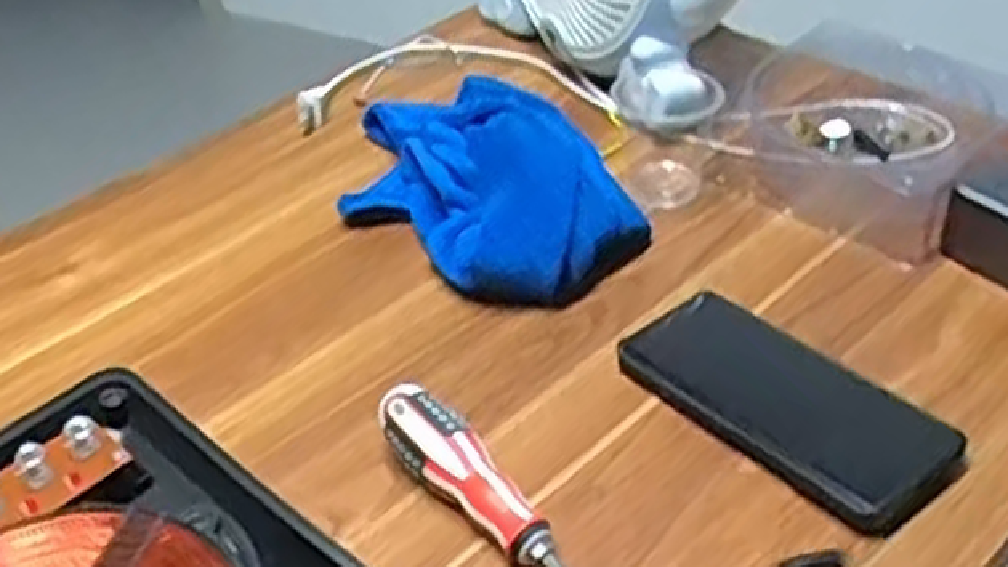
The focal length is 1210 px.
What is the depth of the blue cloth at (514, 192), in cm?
79.0
